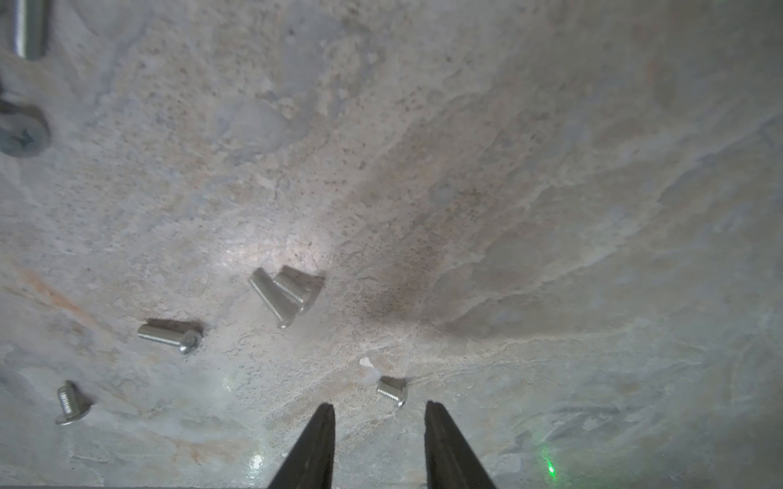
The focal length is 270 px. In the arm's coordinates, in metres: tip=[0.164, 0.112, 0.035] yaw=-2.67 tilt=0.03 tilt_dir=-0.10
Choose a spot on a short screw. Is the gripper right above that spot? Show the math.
Short screw: pixel (392, 390)
Where the gripper would land: (383, 352)
Offset right in the picture ≈ 0.004 m
Offset up in the picture ≈ -0.018 m
Picture right, in the arm's axes = (cos(yaw), sin(yaw)) = (cos(-2.67), sin(-2.67)) = (-0.891, -0.454)
Picture up, in the arm's axes = (-sin(yaw), cos(yaw)) = (0.454, -0.891)
Move = offset right × picture right + offset up × picture up = 0.004 × (-0.891, -0.454) + (-0.018) × (0.454, -0.891) = (-0.012, 0.014) m
Target = tip + move = (0.164, 0.112) + (-0.012, 0.014) = (0.152, 0.126) m
Length of the move = √((-0.012)² + 0.014²) = 0.018 m
Lined up (within 0.02 m)? 0.018 < 0.02, so yes
